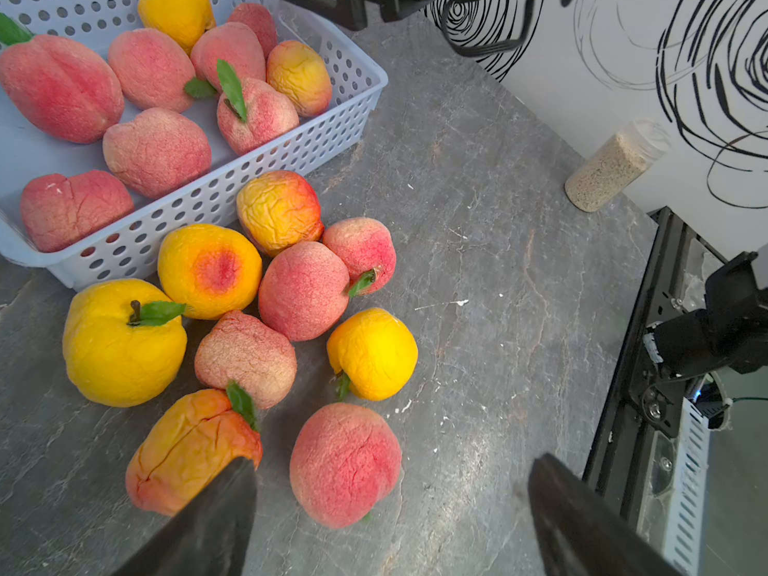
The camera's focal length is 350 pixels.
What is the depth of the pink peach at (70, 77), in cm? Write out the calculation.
Physical size ≈ 7.1 cm
Edge pixels: (27, 119), (95, 53)
Apparent size = √((95 − 27)² + (119 − 53)²) = 95 px
Depth = focal length × physical size ÷ apparent size = 350 × 7.1 ÷ 95 = 26.2 cm
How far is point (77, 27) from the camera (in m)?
0.34
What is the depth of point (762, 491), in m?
0.41
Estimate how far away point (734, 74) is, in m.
0.49
